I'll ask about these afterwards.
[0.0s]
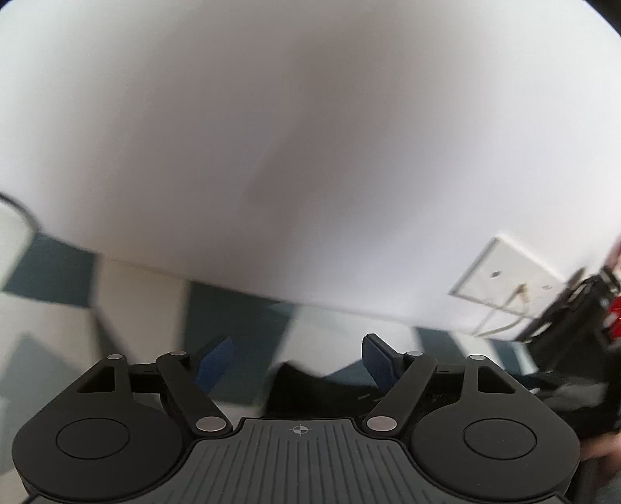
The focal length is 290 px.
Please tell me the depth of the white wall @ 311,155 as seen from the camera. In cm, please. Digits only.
20.9

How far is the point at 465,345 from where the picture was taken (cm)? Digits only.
36.4

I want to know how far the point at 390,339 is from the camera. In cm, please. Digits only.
31.2

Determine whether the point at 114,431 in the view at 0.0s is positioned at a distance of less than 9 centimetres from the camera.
Yep.

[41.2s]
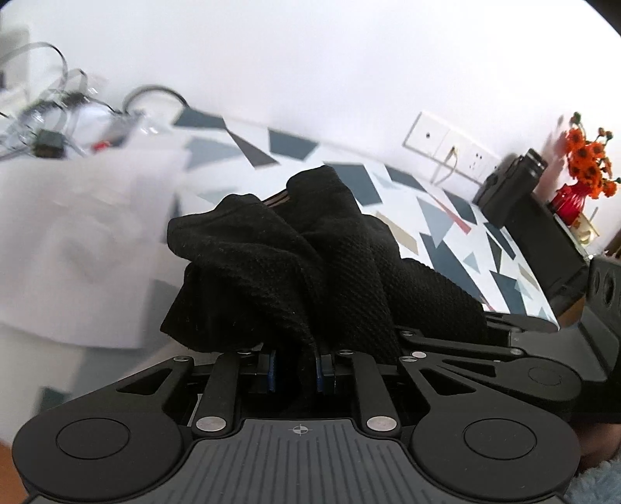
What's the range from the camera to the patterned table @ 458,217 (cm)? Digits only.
59.6

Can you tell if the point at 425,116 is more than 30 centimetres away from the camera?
Yep.

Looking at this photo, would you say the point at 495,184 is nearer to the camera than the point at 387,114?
Nope.

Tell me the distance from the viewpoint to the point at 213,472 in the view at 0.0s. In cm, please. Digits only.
4.4

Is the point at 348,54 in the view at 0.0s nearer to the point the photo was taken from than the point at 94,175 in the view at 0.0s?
Yep.

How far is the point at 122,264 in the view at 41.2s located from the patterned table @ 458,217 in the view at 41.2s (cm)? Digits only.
66.0

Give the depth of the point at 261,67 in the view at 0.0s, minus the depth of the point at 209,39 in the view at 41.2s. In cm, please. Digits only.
-23.8

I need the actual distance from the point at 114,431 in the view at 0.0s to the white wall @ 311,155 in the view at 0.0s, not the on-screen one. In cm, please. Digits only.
20.9

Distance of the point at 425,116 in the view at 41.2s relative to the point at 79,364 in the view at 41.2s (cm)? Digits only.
72.7

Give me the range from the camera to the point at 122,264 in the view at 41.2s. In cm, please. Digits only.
25.5

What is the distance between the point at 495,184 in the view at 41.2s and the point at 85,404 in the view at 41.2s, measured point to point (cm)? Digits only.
89.5

